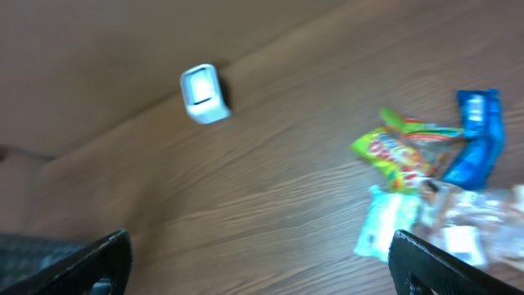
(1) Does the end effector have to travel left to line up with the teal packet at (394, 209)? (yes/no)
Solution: no
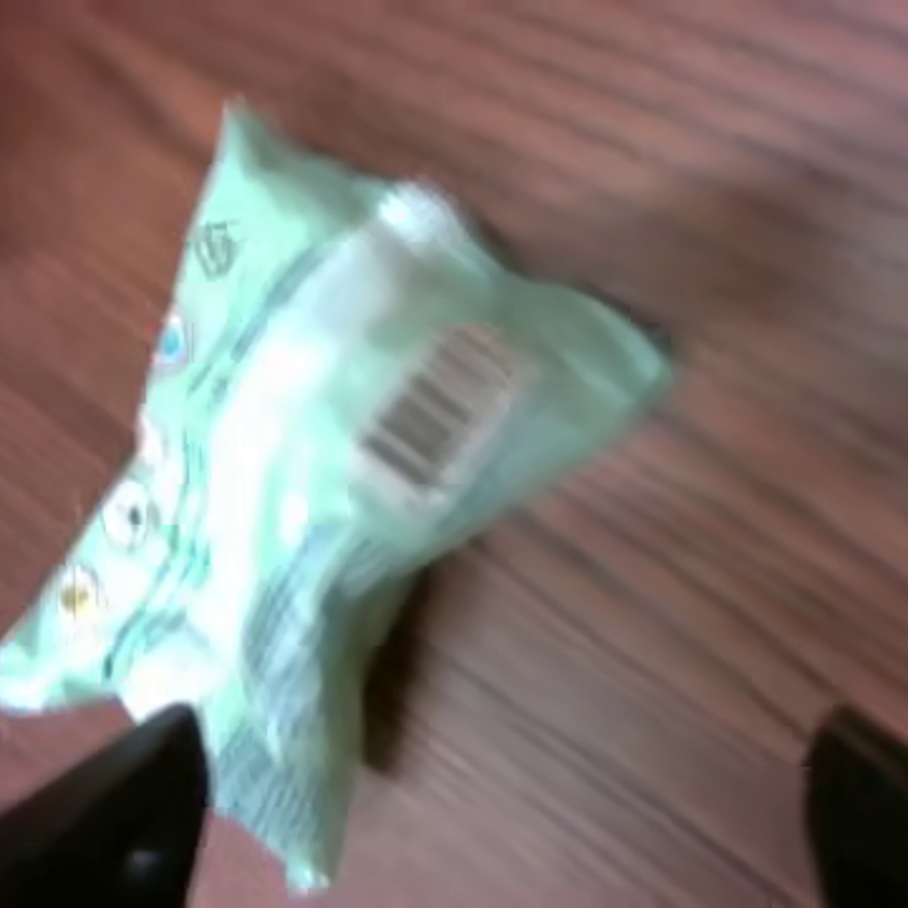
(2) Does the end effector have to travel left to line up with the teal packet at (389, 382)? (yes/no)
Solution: yes
